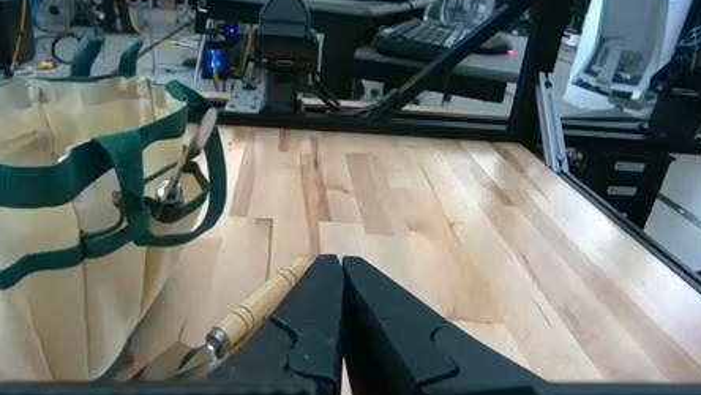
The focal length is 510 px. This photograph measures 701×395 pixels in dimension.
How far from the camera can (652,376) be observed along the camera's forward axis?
0.373 metres

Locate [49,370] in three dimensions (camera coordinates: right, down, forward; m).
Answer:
(-0.160, 0.092, 0.256)

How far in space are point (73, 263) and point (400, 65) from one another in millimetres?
807

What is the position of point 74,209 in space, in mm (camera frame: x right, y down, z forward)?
(-132, 6, 231)

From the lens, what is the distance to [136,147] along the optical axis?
0.242m

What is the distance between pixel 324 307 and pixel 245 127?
2.121 feet

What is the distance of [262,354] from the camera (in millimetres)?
64

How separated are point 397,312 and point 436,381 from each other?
2.0cm

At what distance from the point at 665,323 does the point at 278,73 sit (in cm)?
53.7

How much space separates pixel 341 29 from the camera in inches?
40.96

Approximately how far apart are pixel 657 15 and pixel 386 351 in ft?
11.933

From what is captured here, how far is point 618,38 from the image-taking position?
3162 mm

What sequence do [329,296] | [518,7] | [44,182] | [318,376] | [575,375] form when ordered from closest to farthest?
[318,376] → [329,296] → [44,182] → [575,375] → [518,7]

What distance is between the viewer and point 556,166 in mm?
663

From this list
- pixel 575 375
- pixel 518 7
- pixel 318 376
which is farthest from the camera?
pixel 518 7

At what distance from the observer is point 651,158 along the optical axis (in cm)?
81.7

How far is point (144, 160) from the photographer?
0.254 metres

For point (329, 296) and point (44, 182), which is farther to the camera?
point (44, 182)

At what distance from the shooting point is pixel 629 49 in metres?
3.182

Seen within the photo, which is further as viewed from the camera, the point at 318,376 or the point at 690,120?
the point at 690,120

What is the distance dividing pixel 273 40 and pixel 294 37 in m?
0.029

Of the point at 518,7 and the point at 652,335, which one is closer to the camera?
the point at 652,335

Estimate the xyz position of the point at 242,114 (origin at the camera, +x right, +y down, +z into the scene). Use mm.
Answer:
(-152, -115, 698)
